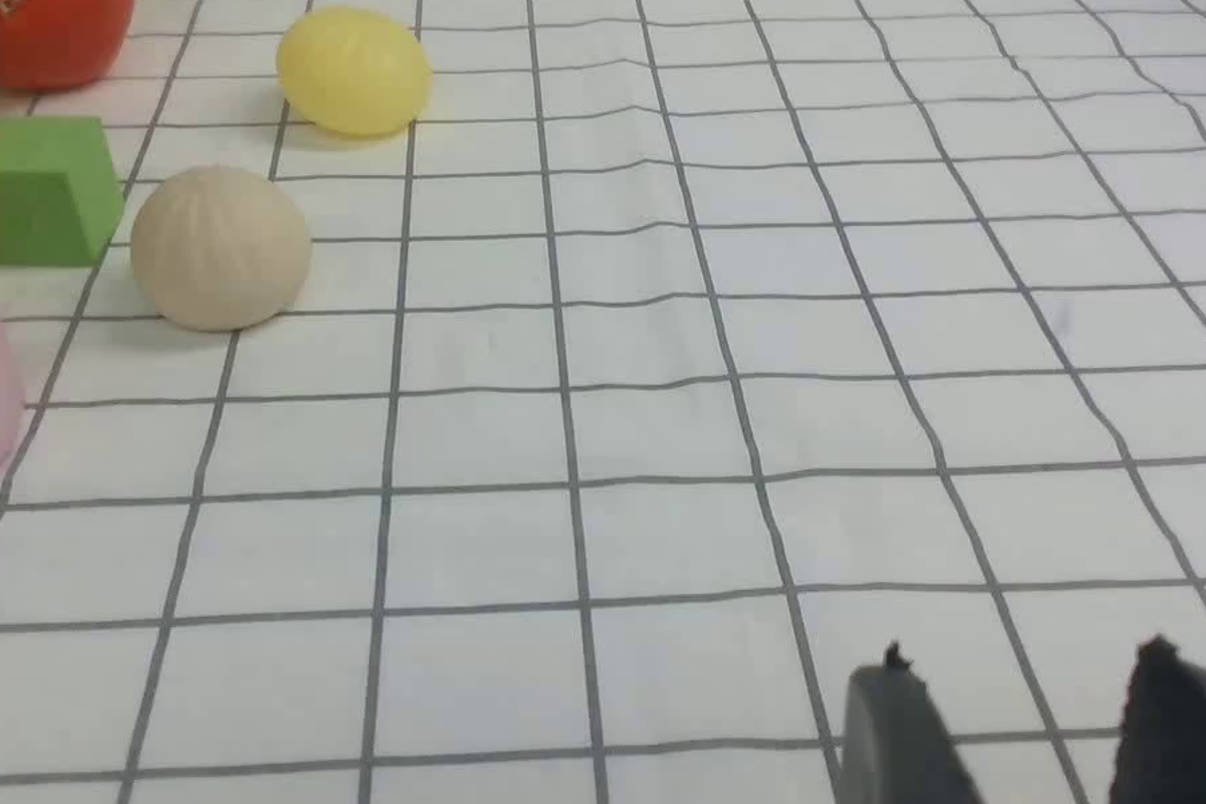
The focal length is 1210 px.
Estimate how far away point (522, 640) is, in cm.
27.4
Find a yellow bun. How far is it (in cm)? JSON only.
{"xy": [352, 71], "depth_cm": 42.7}
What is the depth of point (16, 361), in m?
0.350
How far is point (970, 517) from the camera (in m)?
0.301
